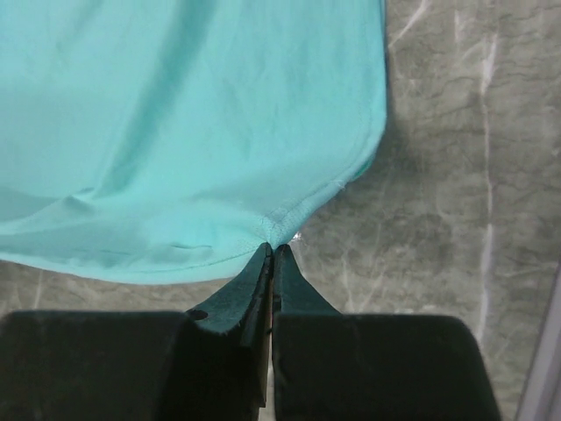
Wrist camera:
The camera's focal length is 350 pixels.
Input: Now find how far the spot at pixel 127,153 is from the spot at pixel 229,97. (in centimetres) Number only.
Output: 11
Input: Camera distance of the spot at pixel 127,153? (in centimetres) Number only.
Output: 30
Input: Less than 50 cm between the lens and the spot at pixel 219,205?
Output: Yes
